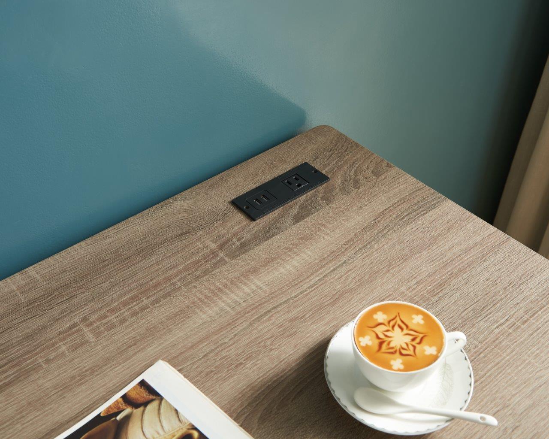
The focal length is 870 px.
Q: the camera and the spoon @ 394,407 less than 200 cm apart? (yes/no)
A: Yes.
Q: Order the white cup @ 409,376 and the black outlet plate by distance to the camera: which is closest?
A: I'd say the white cup.
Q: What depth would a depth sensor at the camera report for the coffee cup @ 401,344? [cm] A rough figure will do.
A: I'd say 85 cm.
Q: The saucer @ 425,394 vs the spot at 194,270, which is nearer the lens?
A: The saucer @ 425,394 is closer.
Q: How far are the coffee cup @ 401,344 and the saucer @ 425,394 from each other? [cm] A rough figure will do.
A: 6 cm
